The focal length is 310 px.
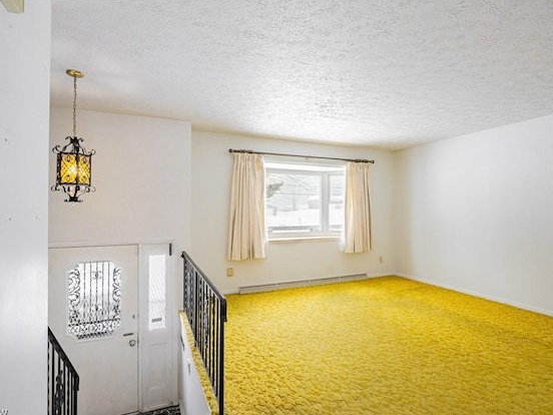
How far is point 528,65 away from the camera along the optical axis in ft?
7.97

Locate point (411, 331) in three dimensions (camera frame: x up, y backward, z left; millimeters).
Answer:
(-1285, -3227, -1396)

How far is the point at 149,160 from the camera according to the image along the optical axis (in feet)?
12.1

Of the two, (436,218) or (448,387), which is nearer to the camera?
(448,387)

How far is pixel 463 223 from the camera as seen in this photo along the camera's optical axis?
4614 millimetres

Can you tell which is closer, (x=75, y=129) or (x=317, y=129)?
(x=75, y=129)

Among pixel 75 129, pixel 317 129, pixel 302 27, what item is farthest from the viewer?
pixel 317 129

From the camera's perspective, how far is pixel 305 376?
7.78 feet

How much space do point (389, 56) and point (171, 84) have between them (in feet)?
5.98

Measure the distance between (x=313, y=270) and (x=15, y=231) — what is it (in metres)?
4.48

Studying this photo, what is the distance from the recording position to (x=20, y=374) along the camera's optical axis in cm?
104

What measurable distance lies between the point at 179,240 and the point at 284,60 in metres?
2.45

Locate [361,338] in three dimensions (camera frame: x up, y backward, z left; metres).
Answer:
(-1.29, -3.05, -0.83)

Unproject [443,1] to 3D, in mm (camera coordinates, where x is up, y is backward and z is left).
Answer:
(1098, -1677, -889)

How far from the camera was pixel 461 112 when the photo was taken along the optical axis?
3.57 m

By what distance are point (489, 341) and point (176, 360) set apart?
3.40 meters

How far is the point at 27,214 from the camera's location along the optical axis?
46.0 inches

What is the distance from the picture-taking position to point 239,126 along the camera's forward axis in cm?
414

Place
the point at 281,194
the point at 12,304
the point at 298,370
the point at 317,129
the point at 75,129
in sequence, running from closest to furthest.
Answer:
the point at 12,304, the point at 298,370, the point at 75,129, the point at 317,129, the point at 281,194

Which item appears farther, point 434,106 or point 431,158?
point 431,158

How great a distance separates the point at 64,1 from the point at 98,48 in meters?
0.50

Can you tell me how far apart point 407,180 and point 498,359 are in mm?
3471

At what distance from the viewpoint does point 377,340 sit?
118 inches
